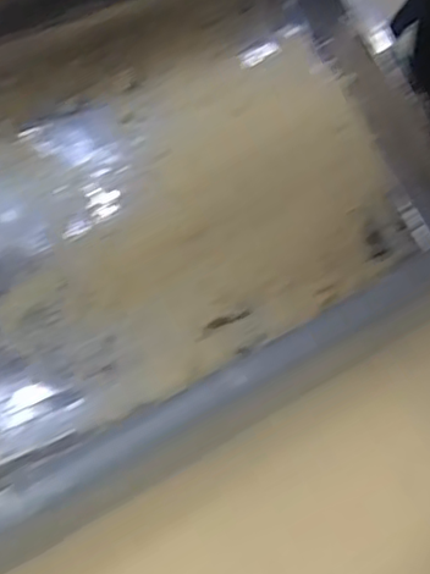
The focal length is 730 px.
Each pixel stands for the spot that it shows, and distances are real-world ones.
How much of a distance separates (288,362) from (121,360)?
0.536ft

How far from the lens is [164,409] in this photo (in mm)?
310

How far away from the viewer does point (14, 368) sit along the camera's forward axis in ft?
1.45

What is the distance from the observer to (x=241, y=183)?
500mm

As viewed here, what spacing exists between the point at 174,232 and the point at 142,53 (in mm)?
130

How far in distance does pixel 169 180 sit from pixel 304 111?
109 mm

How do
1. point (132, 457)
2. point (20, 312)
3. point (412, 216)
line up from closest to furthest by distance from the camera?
1. point (132, 457)
2. point (20, 312)
3. point (412, 216)

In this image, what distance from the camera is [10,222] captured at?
0.48m

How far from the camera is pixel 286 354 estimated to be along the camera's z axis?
320mm

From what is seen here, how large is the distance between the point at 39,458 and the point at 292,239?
213mm

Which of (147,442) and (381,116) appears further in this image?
(381,116)

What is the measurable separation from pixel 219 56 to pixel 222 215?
0.12 m

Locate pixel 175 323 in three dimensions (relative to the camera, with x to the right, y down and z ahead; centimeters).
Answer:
(-2.6, 2.3, 46.6)

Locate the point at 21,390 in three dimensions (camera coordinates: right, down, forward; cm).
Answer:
(-11.8, 6.3, 44.0)

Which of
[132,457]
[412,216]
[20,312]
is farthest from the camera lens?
[412,216]

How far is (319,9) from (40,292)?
0.28m

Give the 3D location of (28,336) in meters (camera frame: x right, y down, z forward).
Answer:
(-0.117, 0.031, 0.452)

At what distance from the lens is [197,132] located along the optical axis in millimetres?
510

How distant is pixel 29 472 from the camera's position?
16.34 inches

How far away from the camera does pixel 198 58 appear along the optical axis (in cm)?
52.0

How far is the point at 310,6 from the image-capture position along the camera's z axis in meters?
0.52

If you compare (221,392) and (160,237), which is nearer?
(221,392)
